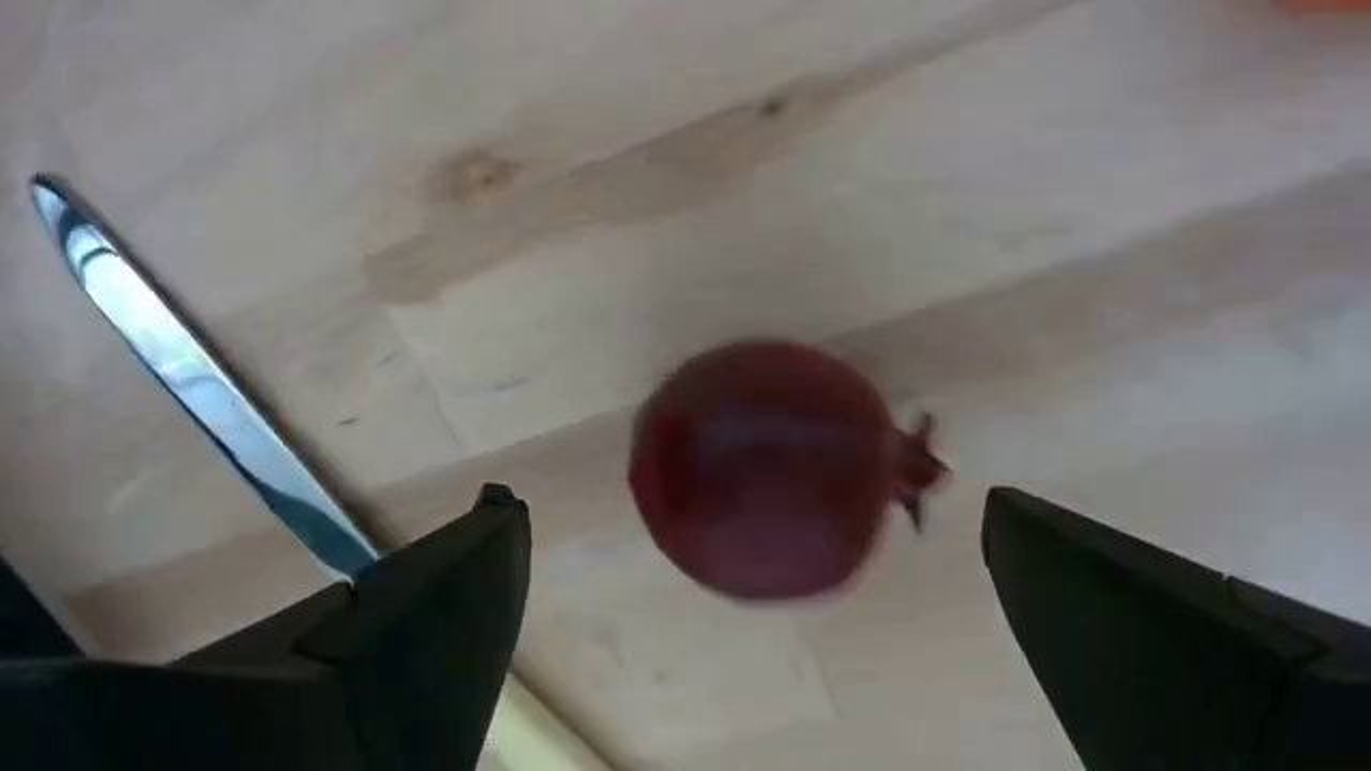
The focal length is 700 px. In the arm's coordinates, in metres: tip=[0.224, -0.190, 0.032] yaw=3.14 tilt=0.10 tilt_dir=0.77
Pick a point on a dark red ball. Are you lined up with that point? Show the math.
Dark red ball: pixel (763, 497)
Going straight down, the gripper lands at: (754, 490)
Gap right in the image: about 0.001 m
Gap up in the image: about -0.001 m
Image right, in the arm's axes = (cos(yaw), sin(yaw)) = (cos(3.14), sin(3.14)) = (-1.000, 0.002)
Image up, in the arm's axes = (-sin(yaw), cos(yaw)) = (-0.002, -1.000)
Move = gap right * image right + gap up * image up = 0.001 * (-1.000, 0.002) + (-0.001) * (-0.002, -1.000) = (-0.001, 0.001) m
Target = tip + move = (0.224, -0.190) + (-0.001, 0.001) = (0.223, -0.189) m
Distance to move = sqrt((-0.001)^2 + 0.001^2) = 0.001 m
Lined up (within 0.02 m)? 0.001 < 0.02, so yes
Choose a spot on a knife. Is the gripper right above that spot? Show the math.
Knife: pixel (193, 386)
Going straight down, the gripper lands at: (754, 490)
Gap right in the image: about -0.130 m
Gap up in the image: about -0.001 m
Image right, in the arm's axes = (cos(yaw), sin(yaw)) = (cos(3.14), sin(3.14)) = (-1.000, 0.002)
Image up, in the arm's axes = (-sin(yaw), cos(yaw)) = (-0.002, -1.000)
Move = gap right * image right + gap up * image up = -0.130 * (-1.000, 0.002) + (-0.001) * (-0.002, -1.000) = (0.130, 0.001) m
Target = tip + move = (0.224, -0.190) + (0.130, 0.001) = (0.354, -0.189) m
Distance to move = sqrt(0.130^2 + 0.001^2) = 0.130 m
Lined up (within 0.02 m)? 0.130 >= 0.02, so no
